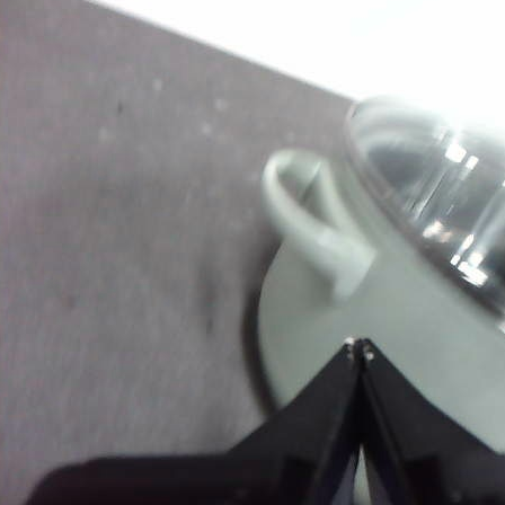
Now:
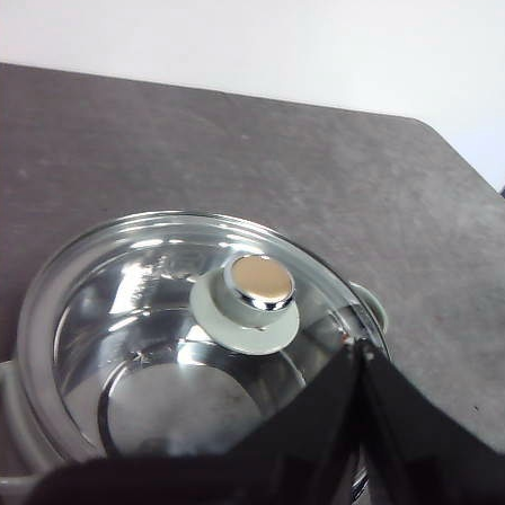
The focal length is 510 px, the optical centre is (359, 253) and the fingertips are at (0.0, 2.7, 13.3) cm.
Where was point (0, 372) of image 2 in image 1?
[316, 167]
